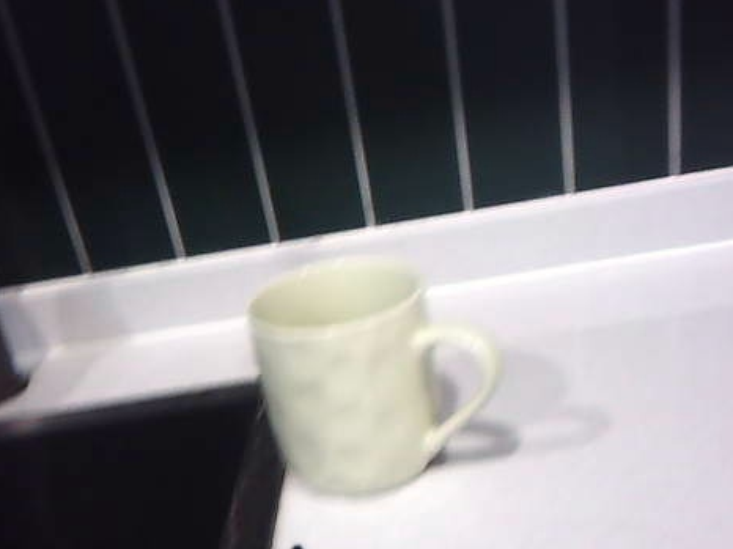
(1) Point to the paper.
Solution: not in this picture
(2) Is a mug in the frame? True or false?
Solution: true
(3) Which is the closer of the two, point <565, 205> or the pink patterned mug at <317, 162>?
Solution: can't see any pink patterned mug
